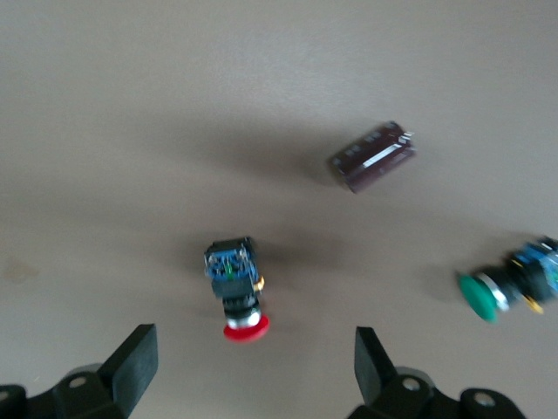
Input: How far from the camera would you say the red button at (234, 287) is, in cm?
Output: 26.1
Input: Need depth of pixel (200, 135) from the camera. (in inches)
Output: 10.1
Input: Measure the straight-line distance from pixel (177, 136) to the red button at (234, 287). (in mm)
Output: 124
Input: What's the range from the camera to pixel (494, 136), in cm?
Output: 24.5
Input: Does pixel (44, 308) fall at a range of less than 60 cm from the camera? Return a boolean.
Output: True
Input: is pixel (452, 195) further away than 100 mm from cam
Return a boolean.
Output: True
